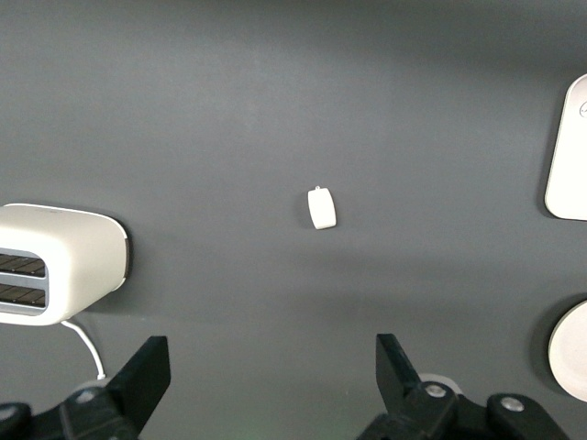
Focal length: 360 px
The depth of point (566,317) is 59 cm.
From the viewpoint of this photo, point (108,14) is 54 cm away.
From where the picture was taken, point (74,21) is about 55 cm away.
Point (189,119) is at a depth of 57 cm.
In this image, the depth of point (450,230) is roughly 58 cm.
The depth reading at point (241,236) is 60 cm.
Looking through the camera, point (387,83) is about 55 cm away.
